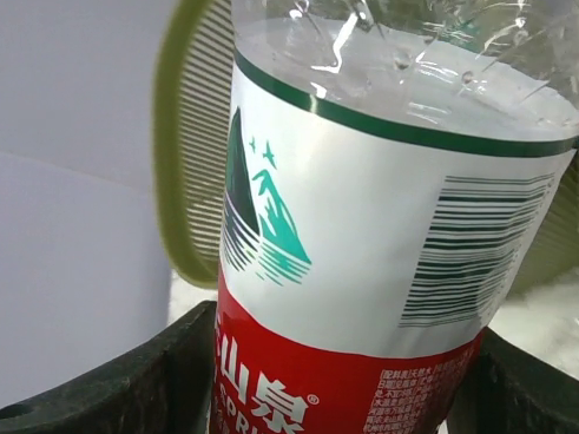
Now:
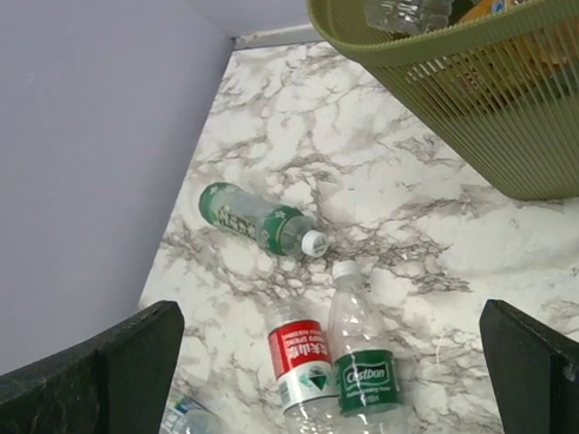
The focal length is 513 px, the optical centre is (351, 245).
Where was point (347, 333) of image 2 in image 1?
out of view
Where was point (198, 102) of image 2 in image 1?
[159, 268]
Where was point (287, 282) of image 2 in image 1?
out of view
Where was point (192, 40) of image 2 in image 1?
[136, 214]
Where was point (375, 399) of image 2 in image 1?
out of view
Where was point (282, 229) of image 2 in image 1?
hidden
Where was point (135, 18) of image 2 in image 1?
[72, 217]
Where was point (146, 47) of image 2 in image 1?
[92, 239]
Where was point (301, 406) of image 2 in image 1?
out of view
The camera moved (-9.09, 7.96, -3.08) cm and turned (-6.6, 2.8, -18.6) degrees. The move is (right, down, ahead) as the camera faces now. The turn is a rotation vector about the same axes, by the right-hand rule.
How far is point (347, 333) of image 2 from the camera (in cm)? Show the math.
Same point in image 1: out of view, so can't triangulate
Depth: about 55.9 cm
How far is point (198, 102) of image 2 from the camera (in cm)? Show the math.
Same point in image 1: (159, 268)
Lens distortion: small
Without the rotation = (159, 268) rotated by (6.6, -2.8, 18.6) degrees = (141, 141)
Shift in x = 141 - 198 = -57 px
Pixels from centre = 141 - 351 = -210 px
Depth = (focal length * move right - pixels from centre * move ahead) / shift = (513 * (-9.09) - (-210) * (-3.08)) / (-57) = (-4663.17 - 646.8) / (-57) = -5309.97 / (-57) = 93.2 cm
